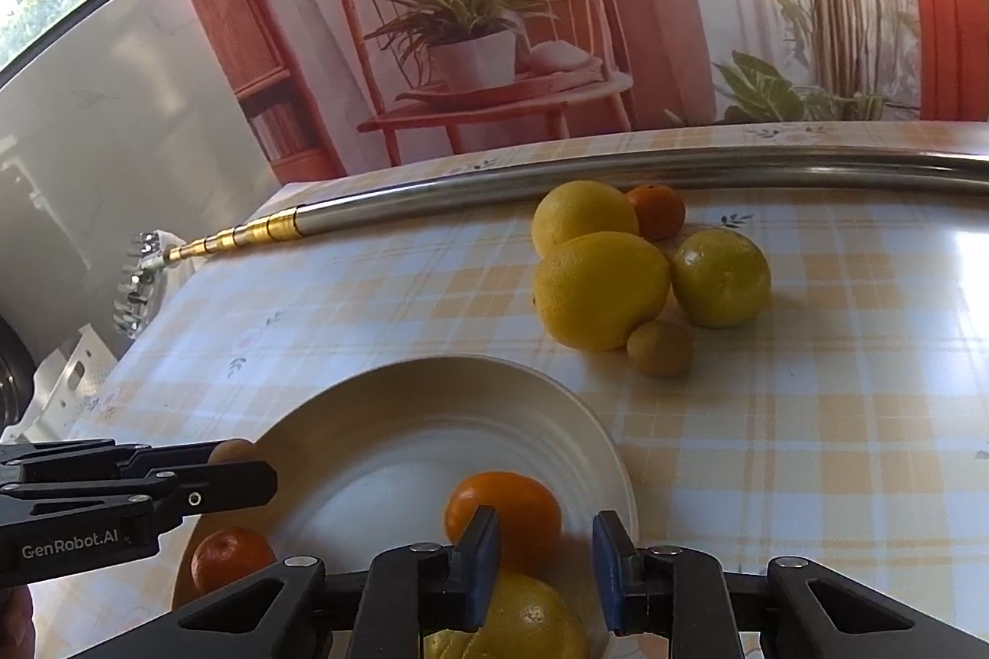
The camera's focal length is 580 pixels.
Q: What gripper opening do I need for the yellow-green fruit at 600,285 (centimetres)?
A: about 6.5 centimetres
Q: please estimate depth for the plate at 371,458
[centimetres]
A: about 26.5 centimetres
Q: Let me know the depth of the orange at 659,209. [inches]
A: about 12.9 inches
